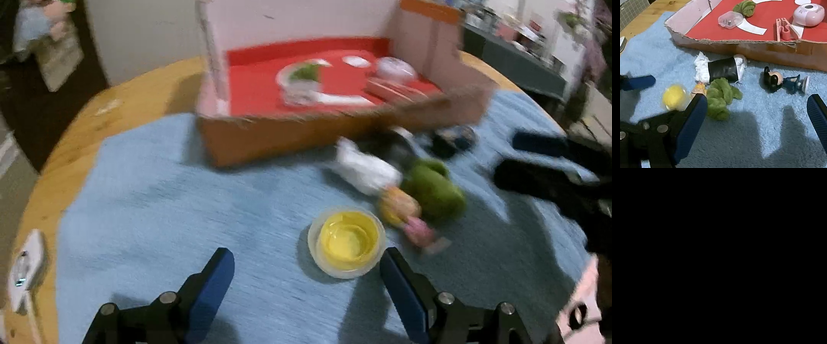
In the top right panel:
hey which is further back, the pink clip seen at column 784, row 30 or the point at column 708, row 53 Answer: the point at column 708, row 53
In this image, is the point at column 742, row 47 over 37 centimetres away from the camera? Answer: no
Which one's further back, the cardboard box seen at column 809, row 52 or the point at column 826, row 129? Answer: the cardboard box seen at column 809, row 52
